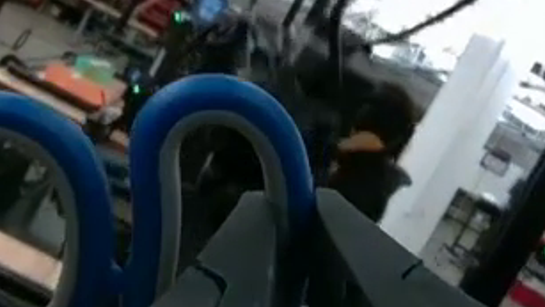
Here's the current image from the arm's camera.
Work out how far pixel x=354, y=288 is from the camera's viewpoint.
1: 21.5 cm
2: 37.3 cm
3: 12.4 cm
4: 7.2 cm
4: 7.2 cm

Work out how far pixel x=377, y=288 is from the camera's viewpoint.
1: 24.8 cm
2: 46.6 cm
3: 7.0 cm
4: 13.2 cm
3: 7.0 cm

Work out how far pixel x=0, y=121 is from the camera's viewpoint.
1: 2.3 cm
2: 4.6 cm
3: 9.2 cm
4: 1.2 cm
3: 9.2 cm

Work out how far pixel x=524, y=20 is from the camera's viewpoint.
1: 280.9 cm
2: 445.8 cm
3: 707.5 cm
2: 445.8 cm

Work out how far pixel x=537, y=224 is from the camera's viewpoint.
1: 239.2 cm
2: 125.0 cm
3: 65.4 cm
3: 65.4 cm

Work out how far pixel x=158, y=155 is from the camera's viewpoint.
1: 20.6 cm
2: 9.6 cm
2: 9.6 cm

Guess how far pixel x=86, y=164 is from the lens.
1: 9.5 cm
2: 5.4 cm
1: 9.5 cm

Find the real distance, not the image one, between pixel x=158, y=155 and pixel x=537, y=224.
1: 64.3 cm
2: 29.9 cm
1: 64.3 cm

